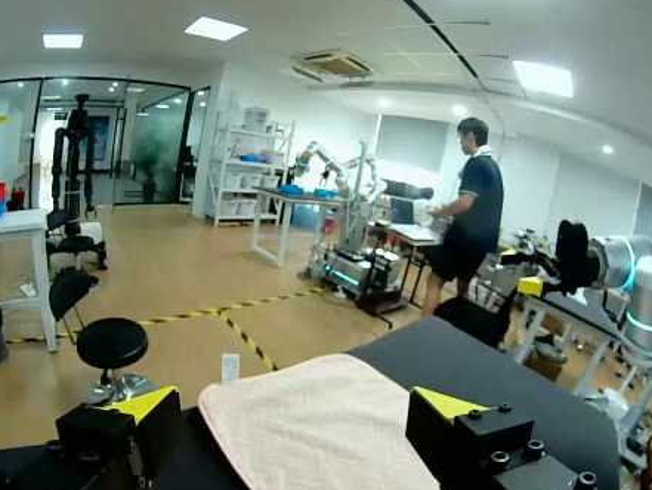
### How far is it from the surface at 179,262 over to the surface at 253,62?
2.48 m

### Relative to the camera, is the surface at 253,62 nearer than the surface at 148,311? Return a boolean.
false

### The surface at 53,77 from the surface at 148,311, distance?
3.34 m

### Along the camera's viewing axis, how much farther is the surface at 226,107 than the surface at 306,375?
2.84 m

### For this image, determine the depth of the surface at 179,262.
2.52 m

### For this image, determine the depth of the surface at 53,77.
2.28 m

